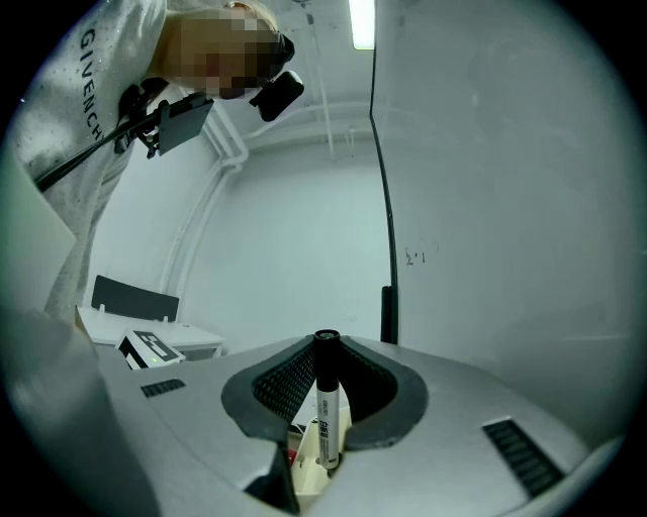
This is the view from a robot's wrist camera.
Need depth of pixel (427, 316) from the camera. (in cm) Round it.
12 cm.
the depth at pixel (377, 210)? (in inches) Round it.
61 in.
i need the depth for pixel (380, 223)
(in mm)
1491 mm.
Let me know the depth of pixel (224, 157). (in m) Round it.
1.70 m.
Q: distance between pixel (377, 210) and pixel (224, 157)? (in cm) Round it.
218 cm.
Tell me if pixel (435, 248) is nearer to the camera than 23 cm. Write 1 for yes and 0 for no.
1
